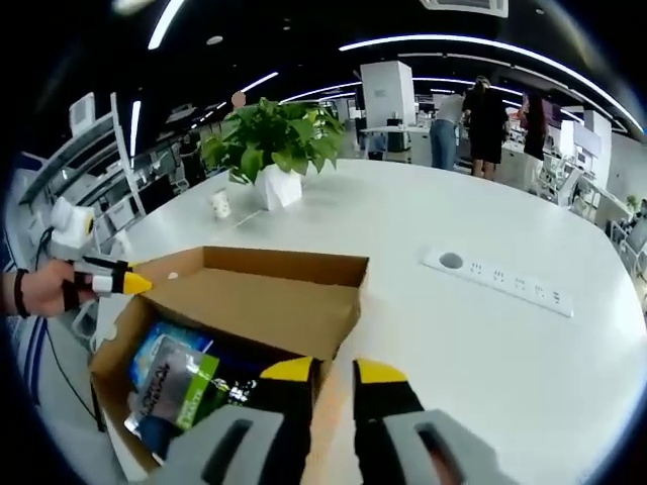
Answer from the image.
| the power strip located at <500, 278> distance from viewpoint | 25.9 cm. |
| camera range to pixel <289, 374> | 8.4 cm. |
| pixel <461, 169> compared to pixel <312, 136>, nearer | Pixel <312, 136>. |
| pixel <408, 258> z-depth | 32.9 cm. |
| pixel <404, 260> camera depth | 32.7 cm. |
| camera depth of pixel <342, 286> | 26.9 cm. |
